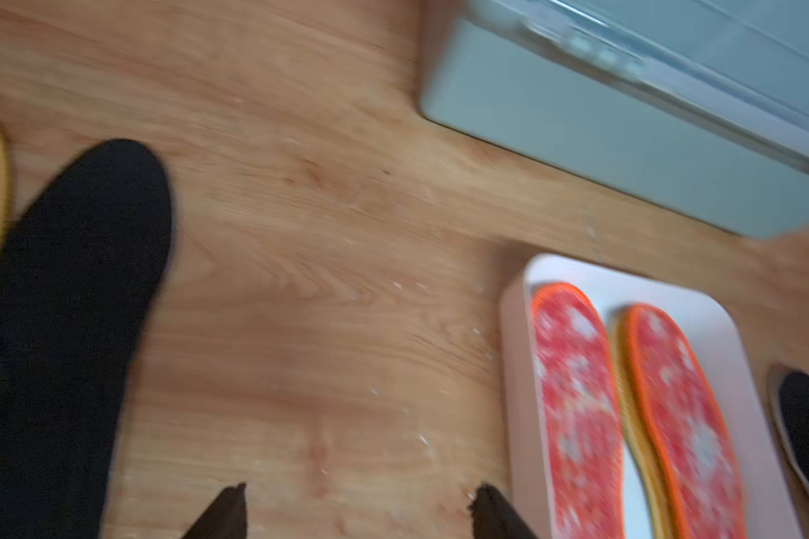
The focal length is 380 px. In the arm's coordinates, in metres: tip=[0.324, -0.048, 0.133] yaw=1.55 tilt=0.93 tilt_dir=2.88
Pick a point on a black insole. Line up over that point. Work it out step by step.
Black insole: at (55, 372)
Going straight down, the gripper lands at: (288, 487)
Offset right in the picture ≈ -0.116 m
Offset up in the picture ≈ 0.049 m
Picture right, in the arm's axes = (cos(yaw), sin(yaw)) = (cos(1.55), sin(1.55)) = (0.021, 1.000)
Picture up, in the arm's axes = (-sin(yaw), cos(yaw)) = (-1.000, 0.021)
Move = offset right * picture right + offset up * picture up = -0.116 * (0.021, 1.000) + 0.049 * (-1.000, 0.021) = (-0.051, -0.115) m
Goal = tip + move = (0.324, -0.048) + (-0.051, -0.115) = (0.273, -0.163) m
Length of the move = sqrt((-0.051)^2 + (-0.115)^2) = 0.126 m
Already lined up (within 0.02 m)? 0.126 >= 0.02, so no
